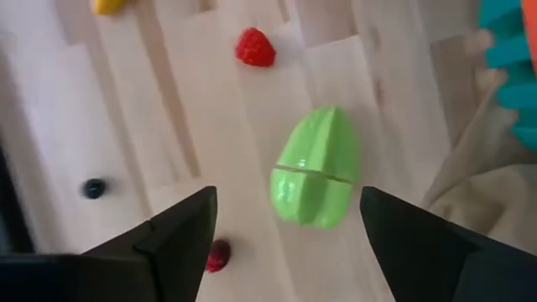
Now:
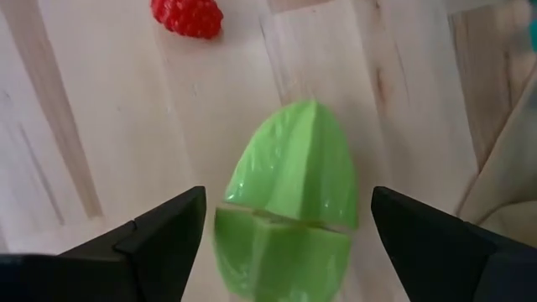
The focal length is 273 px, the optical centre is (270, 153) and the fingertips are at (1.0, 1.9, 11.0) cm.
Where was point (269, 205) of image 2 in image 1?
[305, 166]
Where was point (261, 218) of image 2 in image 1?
[300, 172]
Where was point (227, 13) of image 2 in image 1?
[278, 50]
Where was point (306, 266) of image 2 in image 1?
[325, 201]
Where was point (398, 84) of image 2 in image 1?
[393, 92]
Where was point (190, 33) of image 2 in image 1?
[255, 64]
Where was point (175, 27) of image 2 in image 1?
[246, 61]
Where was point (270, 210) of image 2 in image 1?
[305, 167]
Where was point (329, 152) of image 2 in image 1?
[340, 135]
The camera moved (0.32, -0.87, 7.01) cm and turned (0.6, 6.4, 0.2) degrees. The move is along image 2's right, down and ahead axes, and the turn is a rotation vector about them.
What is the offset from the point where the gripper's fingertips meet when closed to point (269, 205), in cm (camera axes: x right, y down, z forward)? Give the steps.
Match in image 1: (305, 166)
Lens distortion: small
Without the rotation = (305, 166) rotated by (-0.6, -6.4, -0.2) degrees = (274, 169)
Disparity in y = 169 - 205 = -36 px
Pixels from centre = 169 - 153 = 16 px
Depth = (focal length · move down - pixels from centre · move ahead) / disparity = (273 · (-0.87) - 16 · 7.01) / (-36) = (-237.51 - 112.16) / (-36) = -349.67 / (-36) = 9.7 cm
Right of the camera = (x - centre x) · depth / focal length = (269 - 270) · 9.7 / 273 = 0.0 cm
Down from the camera = (y - centre y) · depth / focal length = (205 - 153) · 9.7 / 273 = 1.8 cm
From the fingertips = (right, down, depth) - fingertips = (0.0, 1.8, 9.7) - (1.0, 1.9, 11.0) = (-1.0, -0.1, -1.3) cm
Between the fingers? yes
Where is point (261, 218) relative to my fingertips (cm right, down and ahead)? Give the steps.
Match in image 1: (300, 172)
Lens distortion: small
Without the rotation = (300, 172) rotated by (-0.6, -6.4, -0.2) degrees = (269, 175)
Disparity in y = 175 - 218 = -43 px
Pixels from centre = 175 - 153 = 22 px
Depth = (focal length · move down - pixels from centre · move ahead) / disparity = (273 · (-0.87) - 22 · 7.01) / (-43) = (-237.51 - 154.22) / (-43) = -391.73 / (-43) = 9.1 cm
Right of the camera = (x - centre x) · depth / focal length = (261 - 270) · 9.1 / 273 = -0.3 cm
Down from the camera = (y - centre y) · depth / focal length = (218 - 153) · 9.1 / 273 = 2.2 cm
From the fingertips = (right, down, depth) - fingertips = (-0.3, 2.2, 9.1) - (1.0, 1.9, 11.0) = (-1.3, 0.3, -1.9) cm
Between the fingers? yes
